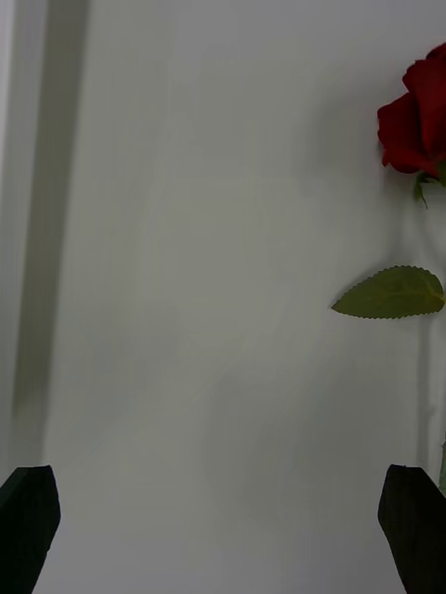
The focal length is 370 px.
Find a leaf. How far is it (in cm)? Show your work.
Position in the image: (391, 291)
Opposite edges: (388, 268), (388, 318)
Size in the image = 318 − 268 = 50 px
Actual size ≈ 3.0 cm
Distance from the camera = focal length × actual size ÷ size in the image = 370 × 3.0 ÷ 50 = 22.2 cm
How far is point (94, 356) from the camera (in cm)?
23.4
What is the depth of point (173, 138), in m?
0.208
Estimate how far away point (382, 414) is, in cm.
23.3
